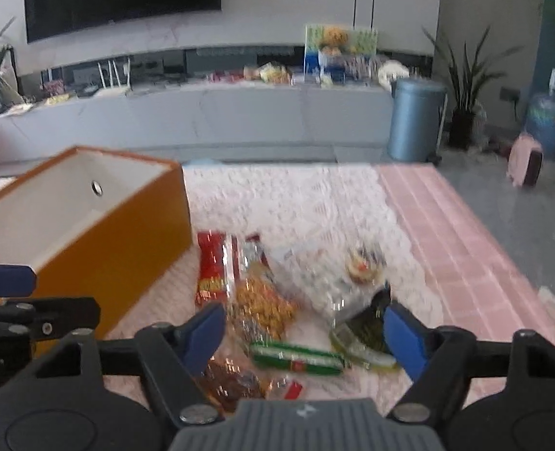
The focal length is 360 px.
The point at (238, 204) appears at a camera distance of 553 millimeters.
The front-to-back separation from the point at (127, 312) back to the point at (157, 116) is 1347 millimeters.
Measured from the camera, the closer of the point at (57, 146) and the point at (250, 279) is the point at (250, 279).
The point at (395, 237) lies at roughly 477 millimeters from the camera.
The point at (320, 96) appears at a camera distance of 1672 millimeters.
